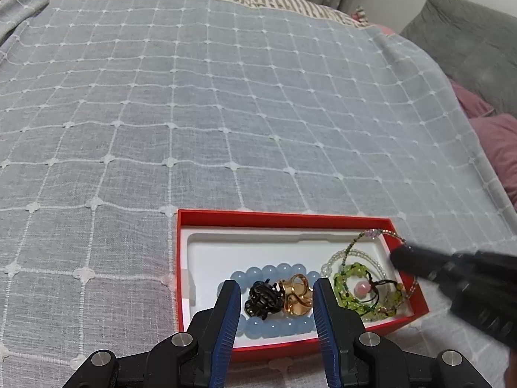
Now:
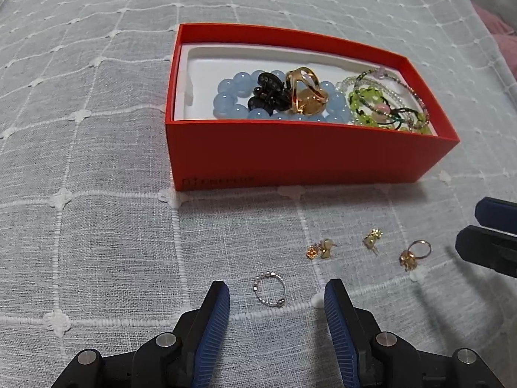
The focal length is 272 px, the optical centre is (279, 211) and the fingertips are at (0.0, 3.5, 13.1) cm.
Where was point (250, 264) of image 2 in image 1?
out of view
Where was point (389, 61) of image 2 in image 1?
[373, 224]
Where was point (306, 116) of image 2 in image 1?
[294, 318]
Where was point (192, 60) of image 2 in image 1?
[191, 244]
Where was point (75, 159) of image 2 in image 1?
[87, 326]
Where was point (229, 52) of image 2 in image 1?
[225, 237]
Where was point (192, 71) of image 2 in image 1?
[192, 260]
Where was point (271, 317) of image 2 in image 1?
out of view
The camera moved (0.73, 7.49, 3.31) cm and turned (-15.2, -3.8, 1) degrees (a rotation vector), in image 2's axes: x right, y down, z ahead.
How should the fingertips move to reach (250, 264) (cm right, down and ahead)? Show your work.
In image 1: out of view, so can't triangulate
Estimated depth ≈ 13.9 cm
Right of the camera = (x - centre x) × depth / focal length = (250 - 279) × 13.9 / 272 = -1.5 cm
Down from the camera = (y - centre y) × depth / focal length = (264 - 211) × 13.9 / 272 = 2.7 cm
From the fingertips = (right, down, depth) - fingertips = (-1.5, 2.7, 13.9) - (0.0, 3.5, 13.1) = (-1.5, -0.8, 0.8) cm
Between the fingers? maybe
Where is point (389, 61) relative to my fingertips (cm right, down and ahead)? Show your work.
In image 1: (373, 224)
Lens distortion: too large to triangulate
Estimated depth ≈ 18.8 cm
Right of the camera ≈ 9.2 cm
Down from the camera ≈ -12.5 cm
From the fingertips = (right, down, depth) - fingertips = (9.2, -12.5, 18.8) - (0.0, 3.5, 13.1) = (9.2, -16.0, 5.7) cm
Between the fingers? no
